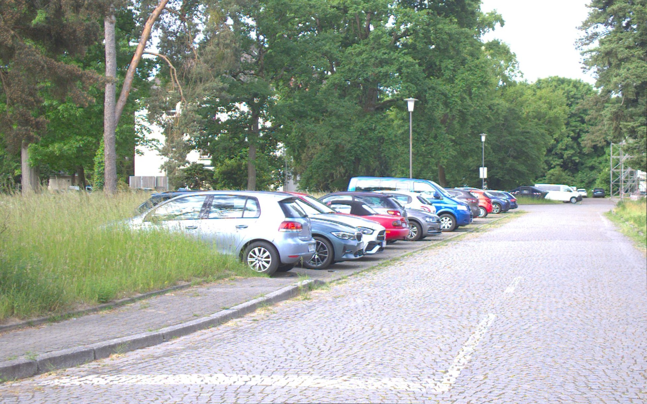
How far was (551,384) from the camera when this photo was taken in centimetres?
928

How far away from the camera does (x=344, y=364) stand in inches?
407

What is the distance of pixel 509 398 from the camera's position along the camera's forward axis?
8573 mm

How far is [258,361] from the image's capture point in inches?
415

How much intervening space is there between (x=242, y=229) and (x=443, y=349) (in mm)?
9010

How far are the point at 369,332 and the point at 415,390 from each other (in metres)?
3.64

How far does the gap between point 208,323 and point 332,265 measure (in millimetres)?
9290

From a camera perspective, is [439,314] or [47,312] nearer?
[47,312]

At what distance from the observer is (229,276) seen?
698 inches

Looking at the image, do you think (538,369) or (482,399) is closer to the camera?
(482,399)

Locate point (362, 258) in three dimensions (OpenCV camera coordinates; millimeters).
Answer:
(796, 1166, 22265)

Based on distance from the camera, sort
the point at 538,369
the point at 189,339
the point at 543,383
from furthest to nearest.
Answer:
1. the point at 189,339
2. the point at 538,369
3. the point at 543,383

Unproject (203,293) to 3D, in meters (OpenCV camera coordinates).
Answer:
(-1.63, 1.31, 16.00)

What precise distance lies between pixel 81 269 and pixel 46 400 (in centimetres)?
557

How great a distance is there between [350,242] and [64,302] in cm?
995

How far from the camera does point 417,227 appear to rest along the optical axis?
32504 mm

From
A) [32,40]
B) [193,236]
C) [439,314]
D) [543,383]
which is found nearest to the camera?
[543,383]

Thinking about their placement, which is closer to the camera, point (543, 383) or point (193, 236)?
point (543, 383)

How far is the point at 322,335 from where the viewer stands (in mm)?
12451

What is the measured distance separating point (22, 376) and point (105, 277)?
201 inches

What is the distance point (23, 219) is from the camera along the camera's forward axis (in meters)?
13.8

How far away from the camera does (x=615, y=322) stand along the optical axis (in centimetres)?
1361

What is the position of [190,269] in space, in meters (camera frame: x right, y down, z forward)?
(-1.90, 1.03, 16.78)
